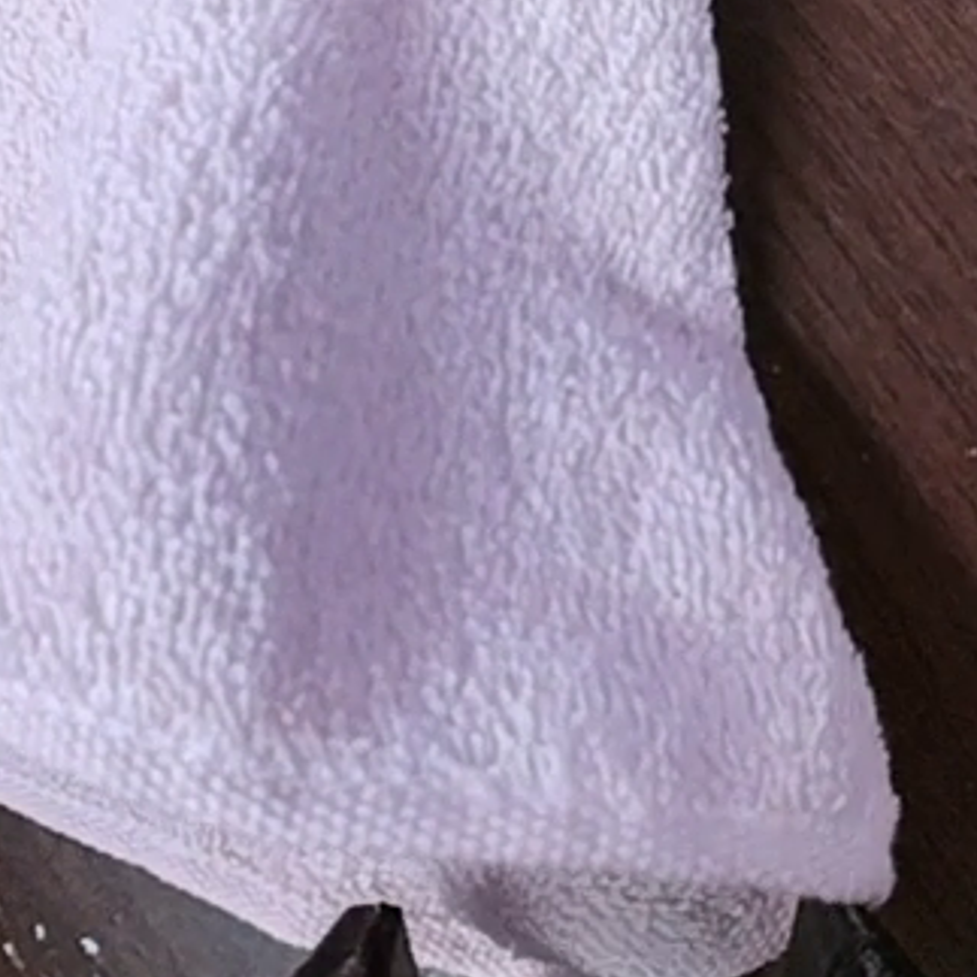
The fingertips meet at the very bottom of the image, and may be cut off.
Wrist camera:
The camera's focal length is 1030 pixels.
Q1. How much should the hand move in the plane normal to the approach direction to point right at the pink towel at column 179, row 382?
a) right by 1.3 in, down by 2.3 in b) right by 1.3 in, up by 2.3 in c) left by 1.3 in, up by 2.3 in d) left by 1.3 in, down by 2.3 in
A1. c)

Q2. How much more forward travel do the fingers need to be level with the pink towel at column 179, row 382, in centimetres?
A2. 0.7 cm

